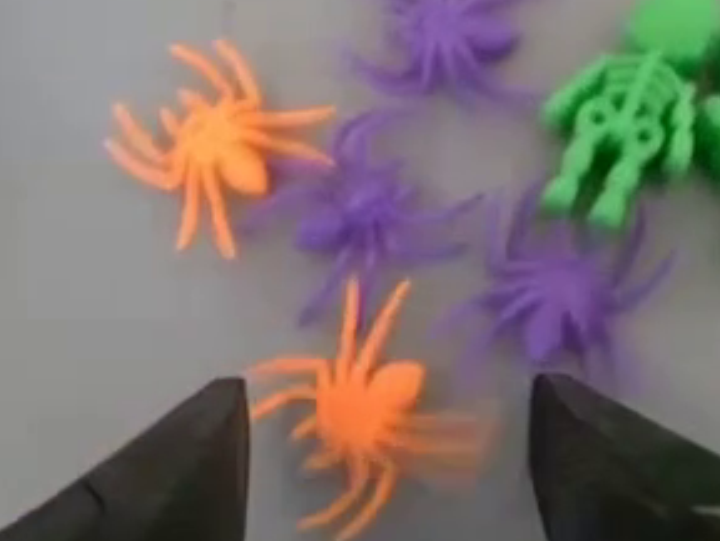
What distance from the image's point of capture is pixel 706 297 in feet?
0.390

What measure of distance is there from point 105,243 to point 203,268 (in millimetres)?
18

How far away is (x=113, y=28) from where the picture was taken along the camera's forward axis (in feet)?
0.475

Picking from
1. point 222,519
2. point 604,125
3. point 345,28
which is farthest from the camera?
point 345,28

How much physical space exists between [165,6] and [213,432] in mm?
90

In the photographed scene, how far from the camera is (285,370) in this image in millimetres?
124

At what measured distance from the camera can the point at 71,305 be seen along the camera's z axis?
0.436 feet

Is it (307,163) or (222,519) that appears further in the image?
(307,163)

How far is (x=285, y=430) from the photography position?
12.1cm

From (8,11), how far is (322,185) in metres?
0.072

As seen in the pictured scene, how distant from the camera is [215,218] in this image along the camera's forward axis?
130mm

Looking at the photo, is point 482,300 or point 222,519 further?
point 482,300

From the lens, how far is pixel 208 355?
0.418 feet

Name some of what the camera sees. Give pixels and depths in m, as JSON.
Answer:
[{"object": "orange spider", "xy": [367, 420], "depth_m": 0.115}]

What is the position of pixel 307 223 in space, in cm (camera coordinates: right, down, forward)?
(-0.8, -0.7, 12.6)

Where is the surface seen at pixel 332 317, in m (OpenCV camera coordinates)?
(-0.004, 0.007, 0.124)

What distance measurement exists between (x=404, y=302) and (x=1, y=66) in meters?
0.087

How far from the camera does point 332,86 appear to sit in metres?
0.135
